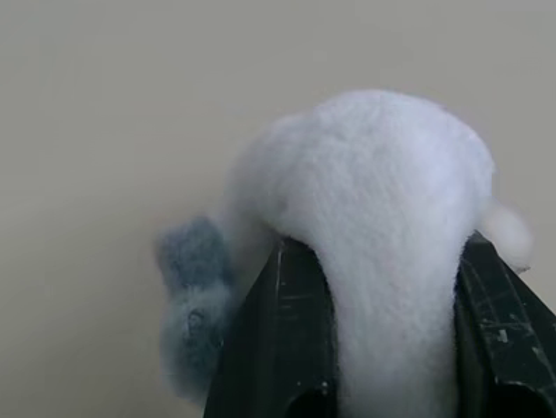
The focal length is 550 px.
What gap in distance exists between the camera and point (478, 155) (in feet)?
0.279

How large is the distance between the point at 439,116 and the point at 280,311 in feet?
0.127

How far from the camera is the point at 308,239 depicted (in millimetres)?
76

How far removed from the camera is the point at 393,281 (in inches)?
2.67

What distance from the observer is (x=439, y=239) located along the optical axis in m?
0.070

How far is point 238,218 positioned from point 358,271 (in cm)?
3.1

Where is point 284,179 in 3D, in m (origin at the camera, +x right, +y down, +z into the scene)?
(0.001, -0.004, 0.082)

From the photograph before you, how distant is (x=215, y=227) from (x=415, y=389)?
47mm

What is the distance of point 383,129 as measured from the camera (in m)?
0.078

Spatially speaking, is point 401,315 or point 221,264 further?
point 221,264

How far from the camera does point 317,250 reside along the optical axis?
0.244 feet

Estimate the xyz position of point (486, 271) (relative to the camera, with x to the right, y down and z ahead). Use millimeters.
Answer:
(27, 8, 71)

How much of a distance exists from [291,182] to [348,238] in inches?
0.54

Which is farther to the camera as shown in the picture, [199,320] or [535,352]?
[199,320]

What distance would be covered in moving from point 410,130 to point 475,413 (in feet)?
0.123

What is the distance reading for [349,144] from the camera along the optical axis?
78 mm

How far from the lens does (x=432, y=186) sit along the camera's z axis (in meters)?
0.072

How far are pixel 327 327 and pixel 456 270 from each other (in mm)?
20

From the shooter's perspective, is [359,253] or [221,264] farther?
[221,264]

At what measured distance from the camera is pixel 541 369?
0.060m

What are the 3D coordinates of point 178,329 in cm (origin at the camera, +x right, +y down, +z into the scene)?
(-1.6, 1.9, 9.0)
